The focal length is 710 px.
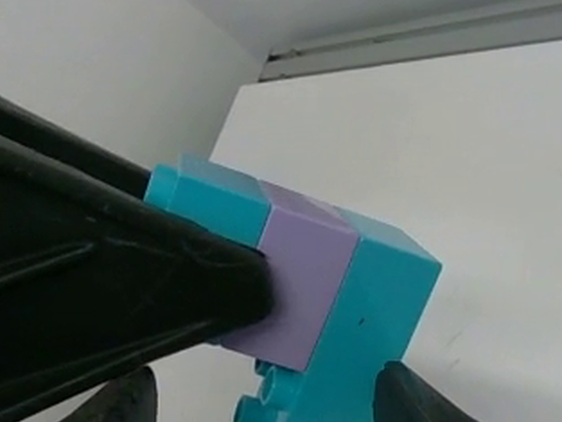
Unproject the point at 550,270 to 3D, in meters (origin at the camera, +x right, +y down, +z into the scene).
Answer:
(0.156, 0.035, 0.409)

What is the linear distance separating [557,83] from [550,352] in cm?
18.5

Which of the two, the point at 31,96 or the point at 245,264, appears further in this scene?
the point at 31,96

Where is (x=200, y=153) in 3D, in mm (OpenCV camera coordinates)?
(-93, -64, 815)

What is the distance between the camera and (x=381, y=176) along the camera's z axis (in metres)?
0.544

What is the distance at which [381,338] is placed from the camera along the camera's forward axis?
0.148m

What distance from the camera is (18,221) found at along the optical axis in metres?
0.121

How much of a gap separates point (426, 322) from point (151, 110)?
1.431ft

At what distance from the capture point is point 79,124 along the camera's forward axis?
2.366 feet

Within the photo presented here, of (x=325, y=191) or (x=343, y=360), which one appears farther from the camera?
(x=325, y=191)

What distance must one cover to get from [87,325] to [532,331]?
0.327 m

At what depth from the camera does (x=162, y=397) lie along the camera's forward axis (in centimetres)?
60.6

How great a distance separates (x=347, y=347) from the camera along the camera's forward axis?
147 millimetres

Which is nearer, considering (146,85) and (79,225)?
(79,225)

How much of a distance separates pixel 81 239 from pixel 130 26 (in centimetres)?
67.0

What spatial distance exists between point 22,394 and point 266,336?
0.048 meters

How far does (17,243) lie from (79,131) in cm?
62.6

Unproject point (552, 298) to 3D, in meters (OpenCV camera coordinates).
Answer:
(0.154, 0.050, 0.399)

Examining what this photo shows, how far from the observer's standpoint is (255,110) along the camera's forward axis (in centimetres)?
71.2

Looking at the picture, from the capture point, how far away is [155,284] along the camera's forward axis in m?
0.130

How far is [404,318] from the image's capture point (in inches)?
5.80

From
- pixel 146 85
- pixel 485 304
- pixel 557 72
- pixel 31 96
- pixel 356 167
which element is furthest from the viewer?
pixel 146 85

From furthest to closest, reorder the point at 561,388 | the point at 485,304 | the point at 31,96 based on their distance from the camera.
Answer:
the point at 31,96 > the point at 485,304 > the point at 561,388
